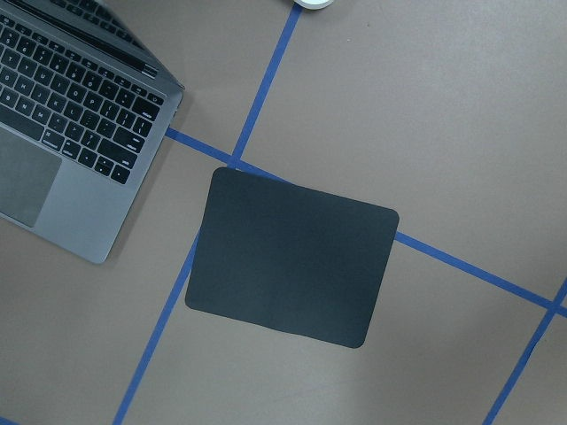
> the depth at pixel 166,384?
47.7 centimetres
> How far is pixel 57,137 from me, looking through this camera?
43.2 centimetres
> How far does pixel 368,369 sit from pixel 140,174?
33.7 centimetres
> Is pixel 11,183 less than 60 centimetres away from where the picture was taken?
yes
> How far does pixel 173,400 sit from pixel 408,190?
36.3 centimetres
